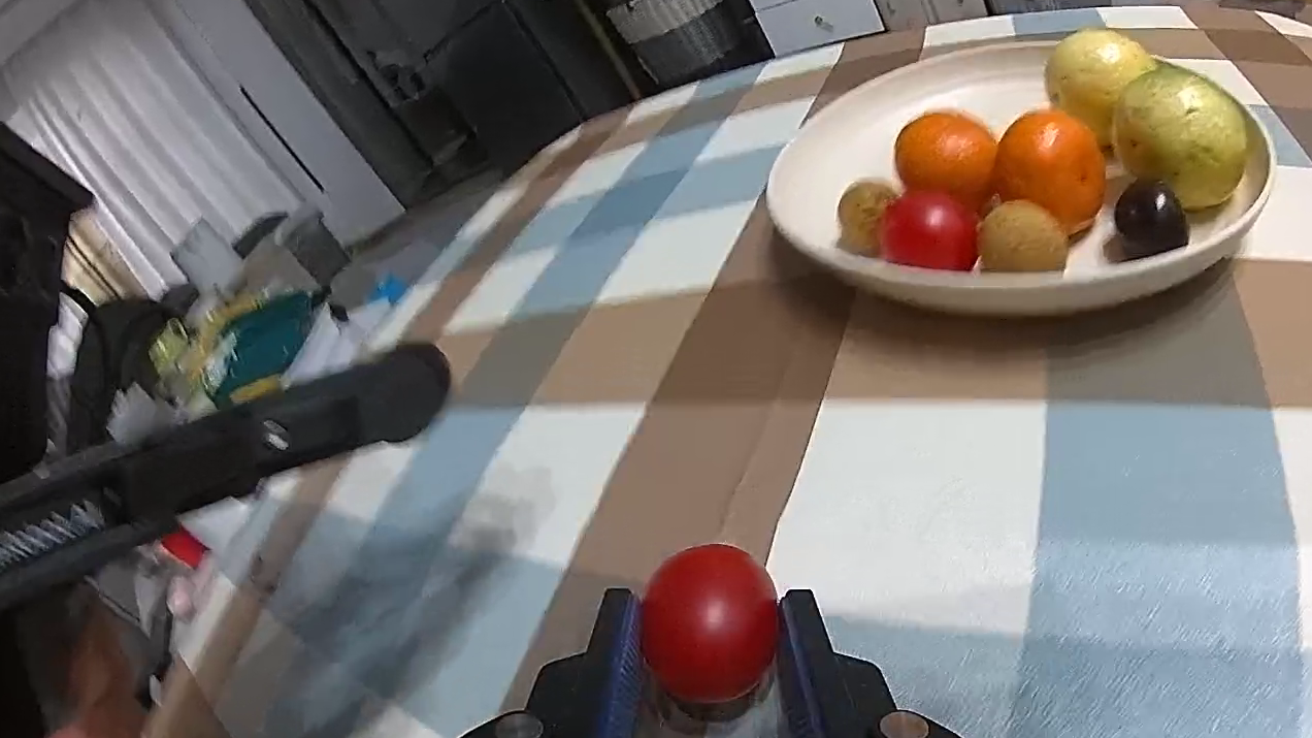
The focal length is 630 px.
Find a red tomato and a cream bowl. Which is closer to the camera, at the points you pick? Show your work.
Red tomato: at (708, 639), depth ≈ 10.8 cm
Cream bowl: at (811, 197), depth ≈ 23.1 cm
Depths: 10.8 < 23.1
Answer: red tomato
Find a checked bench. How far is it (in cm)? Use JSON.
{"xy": [1140, 463], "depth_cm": 12.4}
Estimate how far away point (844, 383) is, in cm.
18.4
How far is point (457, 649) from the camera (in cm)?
18.7
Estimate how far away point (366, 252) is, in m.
2.879
